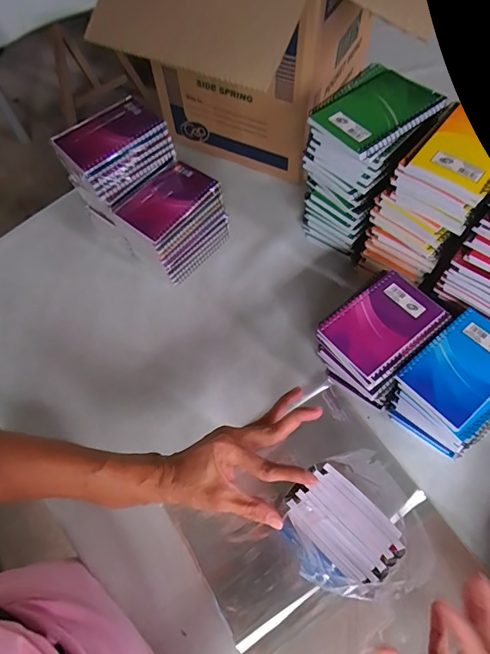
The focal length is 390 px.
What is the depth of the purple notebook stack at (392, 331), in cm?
50.4
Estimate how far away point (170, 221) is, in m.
0.54
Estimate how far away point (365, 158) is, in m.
0.49
